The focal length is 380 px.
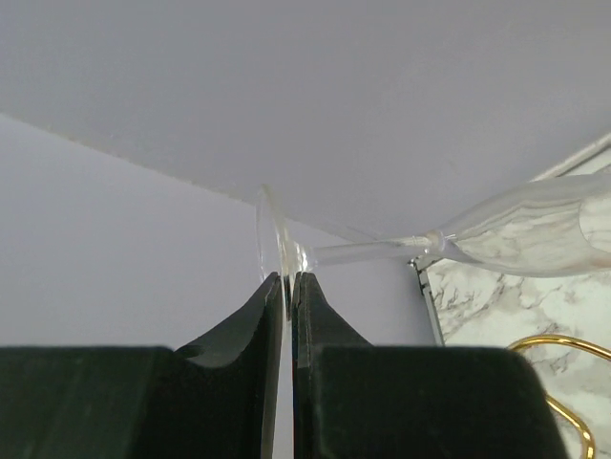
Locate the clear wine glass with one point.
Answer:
[536,224]

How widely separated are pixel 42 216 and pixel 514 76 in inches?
20.76

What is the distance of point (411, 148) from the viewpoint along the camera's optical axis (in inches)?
19.58

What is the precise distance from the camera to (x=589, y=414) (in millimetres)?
410

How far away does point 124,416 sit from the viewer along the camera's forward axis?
0.030 metres

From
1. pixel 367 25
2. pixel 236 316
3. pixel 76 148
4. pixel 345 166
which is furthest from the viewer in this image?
pixel 345 166

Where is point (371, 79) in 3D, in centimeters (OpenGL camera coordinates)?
(6.9, 17.0, -41.1)

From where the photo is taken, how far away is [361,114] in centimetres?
44.8

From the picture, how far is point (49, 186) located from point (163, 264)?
0.143 m

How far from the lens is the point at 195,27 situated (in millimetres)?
352

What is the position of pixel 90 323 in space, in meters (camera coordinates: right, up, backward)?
(-0.208, -0.084, -0.352)

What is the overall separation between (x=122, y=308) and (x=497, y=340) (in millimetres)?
480

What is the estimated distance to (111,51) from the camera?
36.4cm

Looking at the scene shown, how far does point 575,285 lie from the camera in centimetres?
46.1

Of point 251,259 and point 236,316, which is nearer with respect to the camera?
point 236,316

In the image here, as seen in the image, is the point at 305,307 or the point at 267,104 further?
the point at 267,104

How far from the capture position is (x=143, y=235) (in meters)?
0.431

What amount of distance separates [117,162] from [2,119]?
0.118m
